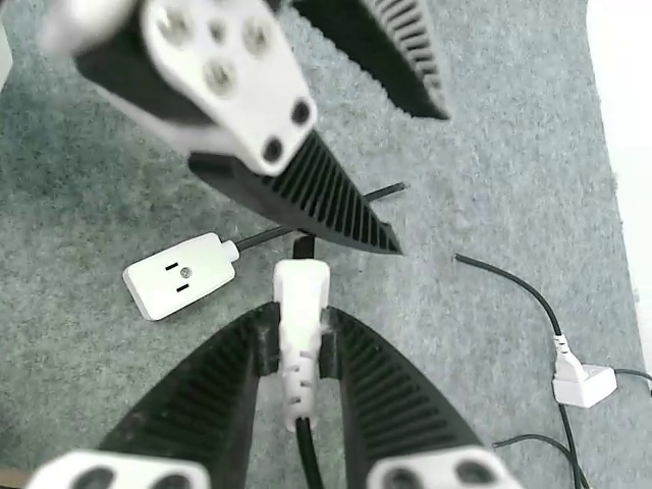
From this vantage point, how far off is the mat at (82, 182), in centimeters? 23.0
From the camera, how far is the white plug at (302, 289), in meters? 0.133
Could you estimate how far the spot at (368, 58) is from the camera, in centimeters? 13.8
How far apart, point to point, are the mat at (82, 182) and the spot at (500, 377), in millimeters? 312
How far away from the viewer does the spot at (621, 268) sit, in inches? 17.7
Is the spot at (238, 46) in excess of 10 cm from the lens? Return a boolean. false
